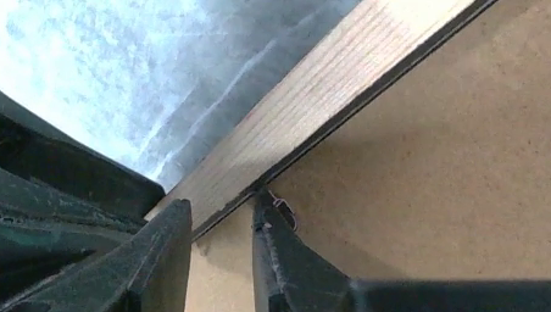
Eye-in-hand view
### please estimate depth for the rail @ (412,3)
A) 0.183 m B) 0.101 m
B

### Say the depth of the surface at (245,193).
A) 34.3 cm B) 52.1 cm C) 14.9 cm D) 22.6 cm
C

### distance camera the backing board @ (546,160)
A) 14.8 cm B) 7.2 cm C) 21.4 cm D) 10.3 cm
D

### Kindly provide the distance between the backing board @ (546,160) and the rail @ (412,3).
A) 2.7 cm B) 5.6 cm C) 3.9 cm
C

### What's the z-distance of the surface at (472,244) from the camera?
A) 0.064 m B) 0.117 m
B

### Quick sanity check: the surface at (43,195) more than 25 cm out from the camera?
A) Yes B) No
B

